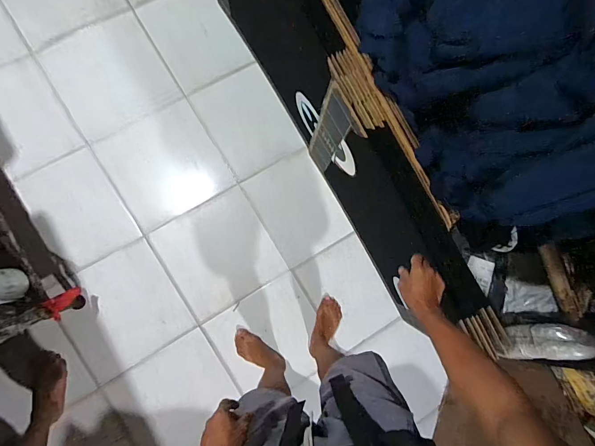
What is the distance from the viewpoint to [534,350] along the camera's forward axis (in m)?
0.958

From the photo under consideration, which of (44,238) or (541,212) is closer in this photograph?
(541,212)

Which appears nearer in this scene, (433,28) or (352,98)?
(433,28)

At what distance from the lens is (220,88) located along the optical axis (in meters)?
1.431

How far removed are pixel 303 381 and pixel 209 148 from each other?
100.2cm

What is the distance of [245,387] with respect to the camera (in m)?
1.324

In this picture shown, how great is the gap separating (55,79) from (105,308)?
897mm

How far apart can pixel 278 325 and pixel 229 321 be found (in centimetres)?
19.0

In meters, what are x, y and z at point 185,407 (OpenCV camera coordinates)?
(-0.414, 0.694, 1.340)

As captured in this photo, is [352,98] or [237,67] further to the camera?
[237,67]

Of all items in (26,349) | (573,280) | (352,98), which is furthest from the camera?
(26,349)

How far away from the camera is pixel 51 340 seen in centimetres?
134.7

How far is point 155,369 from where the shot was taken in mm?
1361

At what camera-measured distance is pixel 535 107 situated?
48.3cm

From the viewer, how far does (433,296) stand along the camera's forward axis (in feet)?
2.045

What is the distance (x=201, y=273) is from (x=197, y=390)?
17.31 inches

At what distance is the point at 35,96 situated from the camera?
1.413 metres

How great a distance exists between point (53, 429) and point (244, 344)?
2.259ft

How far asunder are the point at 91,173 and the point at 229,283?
0.652m

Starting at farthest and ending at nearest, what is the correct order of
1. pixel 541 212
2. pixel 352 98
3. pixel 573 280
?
1. pixel 573 280
2. pixel 352 98
3. pixel 541 212

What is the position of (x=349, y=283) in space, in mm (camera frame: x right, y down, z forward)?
(220, 247, 1378)

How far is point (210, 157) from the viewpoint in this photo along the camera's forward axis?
4.550ft

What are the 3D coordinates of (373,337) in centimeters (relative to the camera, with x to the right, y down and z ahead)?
(31.4, 46.7, 135.2)
